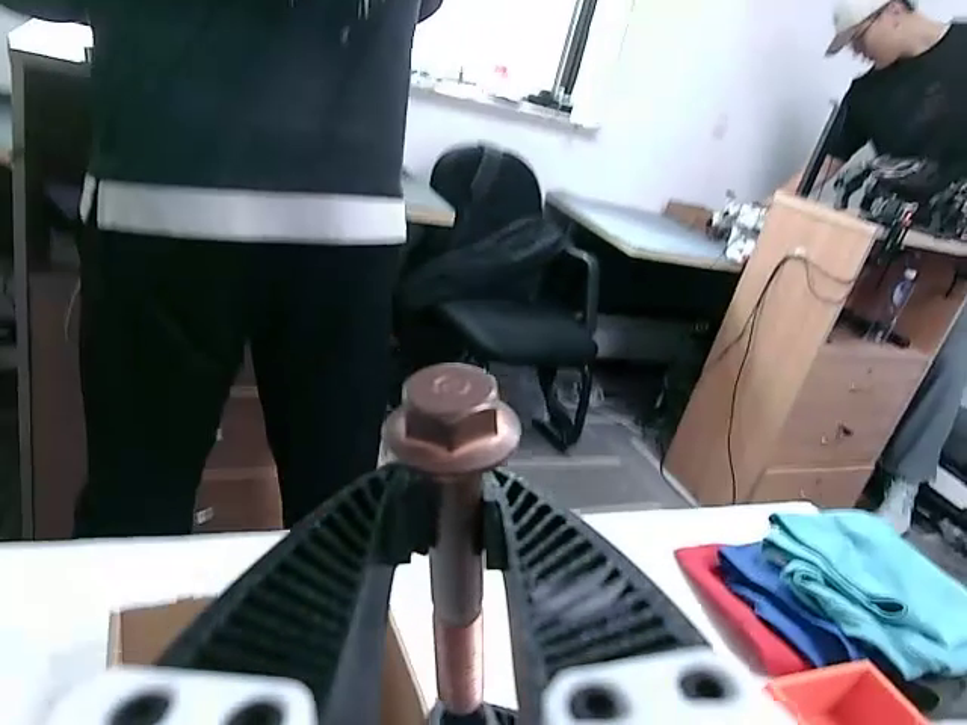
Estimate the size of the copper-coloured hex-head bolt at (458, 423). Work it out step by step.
Actual span: about 2.1 cm
Edge pixels: (404, 396), (512, 450)
Span in the image = sqrt((512 - 404)^2 + (450 - 396)^2) = 121 px
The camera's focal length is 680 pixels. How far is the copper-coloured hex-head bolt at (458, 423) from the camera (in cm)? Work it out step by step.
Depth = focal length * actual span / span in the image = 680 * 2.1 / 121 = 11.8 cm
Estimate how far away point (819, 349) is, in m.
1.788
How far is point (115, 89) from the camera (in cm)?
63.7
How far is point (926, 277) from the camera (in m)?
1.861
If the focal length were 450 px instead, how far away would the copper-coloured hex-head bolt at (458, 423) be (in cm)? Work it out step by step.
Depth = focal length * actual span / span in the image = 450 * 2.1 / 121 = 7.8 cm
